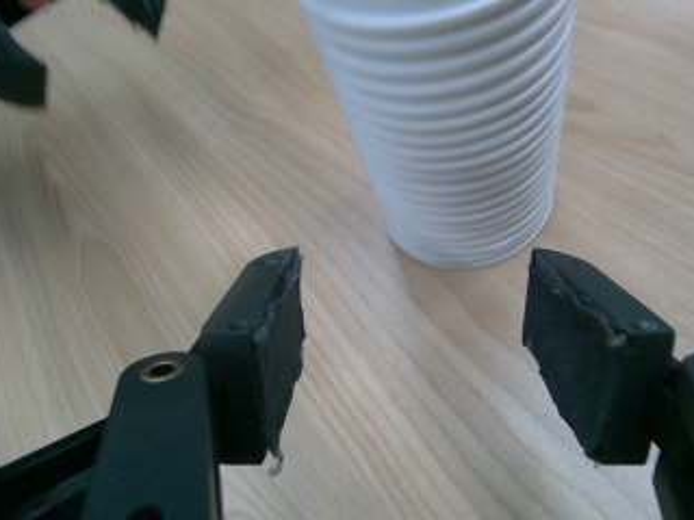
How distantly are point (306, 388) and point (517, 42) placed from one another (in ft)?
0.444

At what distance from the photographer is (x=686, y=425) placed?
6.1cm

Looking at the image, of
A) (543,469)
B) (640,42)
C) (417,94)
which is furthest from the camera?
(640,42)

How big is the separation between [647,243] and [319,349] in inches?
5.15

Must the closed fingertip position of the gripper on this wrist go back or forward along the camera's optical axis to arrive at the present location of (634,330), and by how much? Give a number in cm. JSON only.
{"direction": "back", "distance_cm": 4.6}

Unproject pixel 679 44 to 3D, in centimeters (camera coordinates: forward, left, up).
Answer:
(21.3, -15.8, 10.3)

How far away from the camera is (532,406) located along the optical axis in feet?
0.499

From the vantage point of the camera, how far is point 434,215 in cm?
16.2

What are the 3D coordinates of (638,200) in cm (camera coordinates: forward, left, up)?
(17.8, -11.5, 2.4)

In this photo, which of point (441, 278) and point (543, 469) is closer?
point (543, 469)

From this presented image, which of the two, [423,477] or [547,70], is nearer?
[547,70]

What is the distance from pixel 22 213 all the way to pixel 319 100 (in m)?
0.192

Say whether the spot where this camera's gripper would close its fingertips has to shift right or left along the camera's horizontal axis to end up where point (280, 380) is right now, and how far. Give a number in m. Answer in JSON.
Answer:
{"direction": "left", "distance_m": 0.027}

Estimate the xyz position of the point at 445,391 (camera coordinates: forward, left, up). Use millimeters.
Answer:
(164, -35, -46)

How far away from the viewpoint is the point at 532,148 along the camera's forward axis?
140 millimetres

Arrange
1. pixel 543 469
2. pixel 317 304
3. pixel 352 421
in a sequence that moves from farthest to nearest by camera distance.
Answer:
pixel 317 304 → pixel 352 421 → pixel 543 469

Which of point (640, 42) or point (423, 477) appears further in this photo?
point (640, 42)

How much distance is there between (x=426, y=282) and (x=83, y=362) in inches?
6.23

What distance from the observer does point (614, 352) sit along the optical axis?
67 mm

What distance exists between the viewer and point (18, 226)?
28.9 centimetres

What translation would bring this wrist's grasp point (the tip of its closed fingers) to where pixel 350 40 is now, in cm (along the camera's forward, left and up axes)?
(0.1, 1.5, 5.9)

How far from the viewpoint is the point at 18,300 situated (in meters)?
0.255

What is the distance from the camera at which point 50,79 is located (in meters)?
0.379

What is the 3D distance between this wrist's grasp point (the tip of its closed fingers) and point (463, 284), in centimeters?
7.7

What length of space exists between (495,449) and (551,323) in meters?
0.080

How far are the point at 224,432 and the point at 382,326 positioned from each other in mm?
115

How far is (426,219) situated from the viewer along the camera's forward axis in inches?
6.53
